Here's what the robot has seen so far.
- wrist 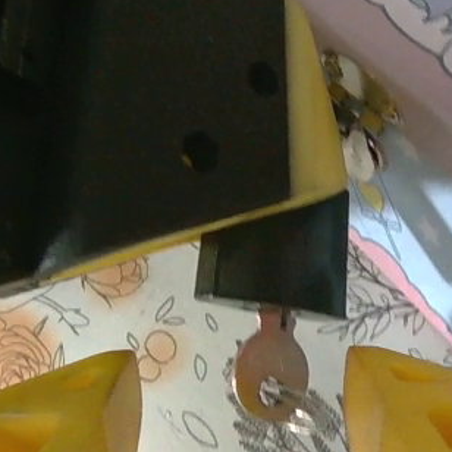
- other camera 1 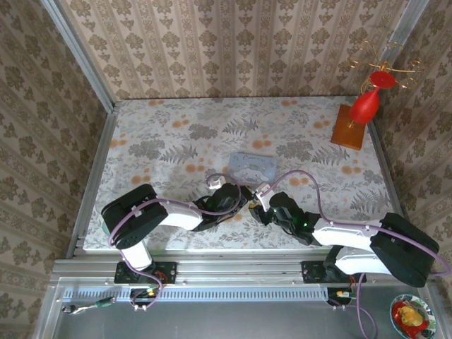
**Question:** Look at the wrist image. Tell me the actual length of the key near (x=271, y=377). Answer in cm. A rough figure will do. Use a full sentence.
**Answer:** Based on the photo, the length of the key near (x=271, y=377) is estimated at 2 cm.

